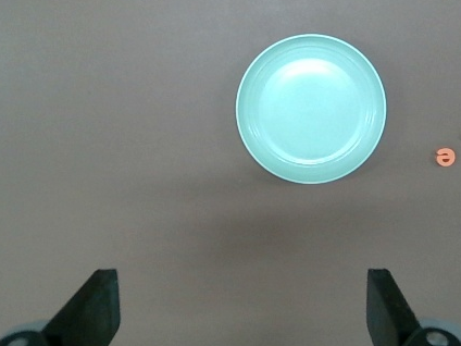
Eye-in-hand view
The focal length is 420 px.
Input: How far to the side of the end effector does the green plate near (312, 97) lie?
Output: About 66 mm right, I think.
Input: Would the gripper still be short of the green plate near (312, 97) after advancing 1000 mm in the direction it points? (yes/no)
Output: no
